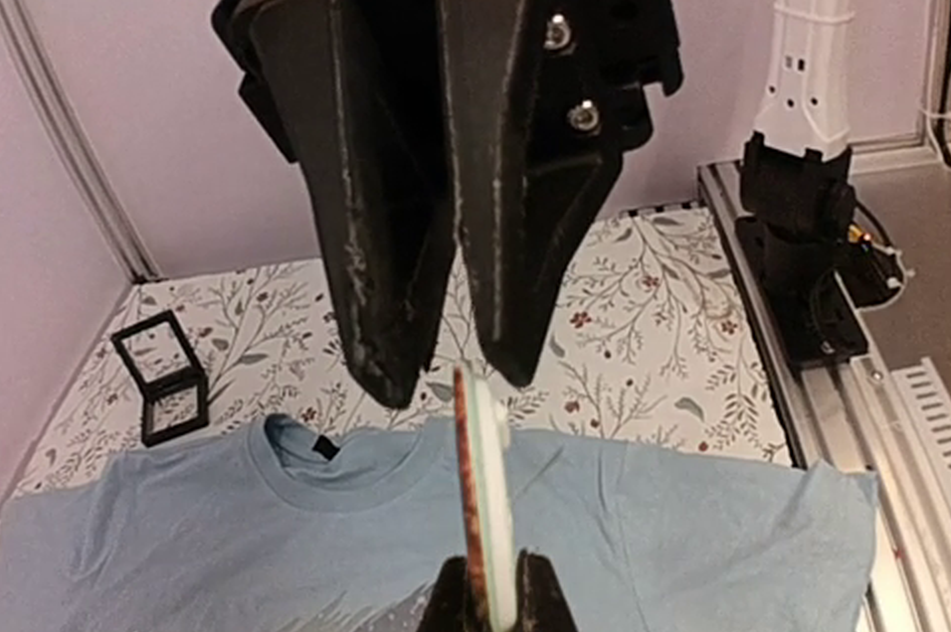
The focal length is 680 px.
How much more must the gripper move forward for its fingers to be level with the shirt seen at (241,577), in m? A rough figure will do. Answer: 0.22 m.
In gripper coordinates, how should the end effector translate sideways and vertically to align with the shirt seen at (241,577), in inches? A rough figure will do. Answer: Left: 7 in, down: 13 in.
